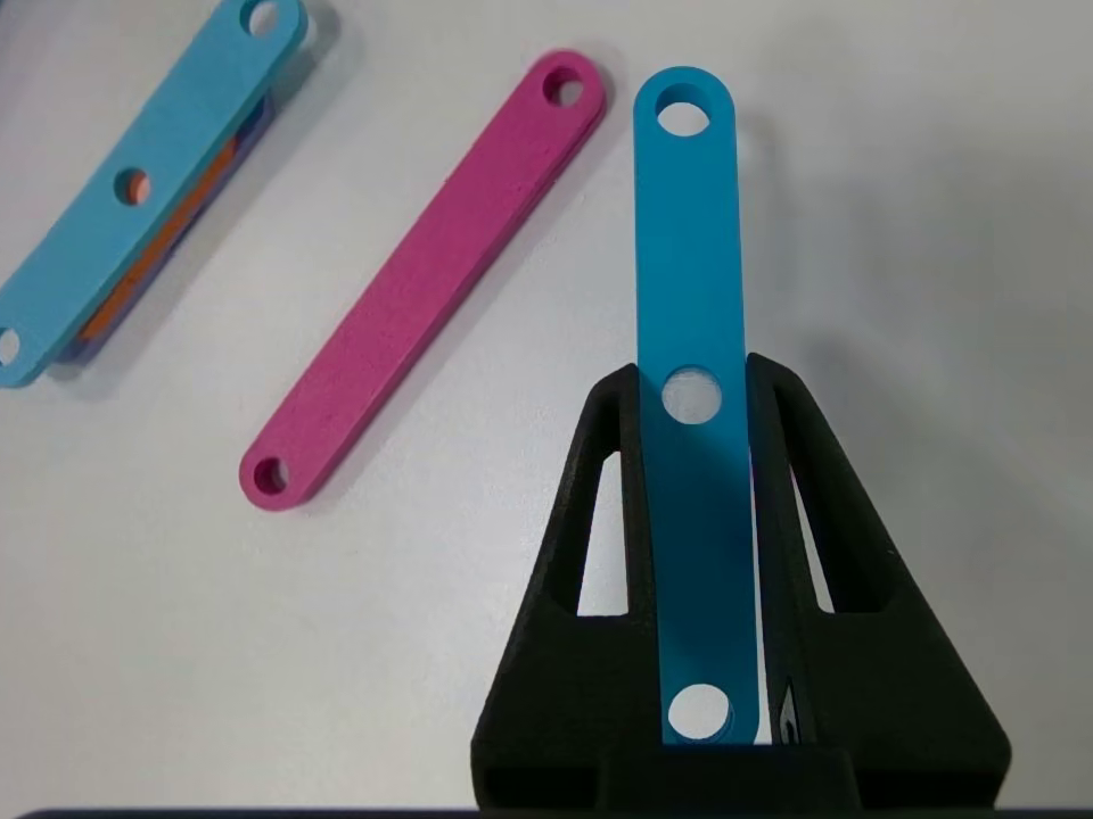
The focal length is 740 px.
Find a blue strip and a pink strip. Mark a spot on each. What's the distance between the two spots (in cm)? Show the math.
Blue strip: at (55, 291), depth ≈ 17.5 cm
Pink strip: at (531, 140), depth ≈ 16.4 cm
Offset across the image ≈ 11.9 cm
Depth offset = 17.5 - 16.4 = 1.1 cm
Straight-line distance = √(offset across the image² + depth offset²) = √(11.9² + 1.1²) = 12.0 cm
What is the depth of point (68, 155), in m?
0.188
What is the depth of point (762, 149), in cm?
16.5
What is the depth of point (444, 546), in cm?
17.3
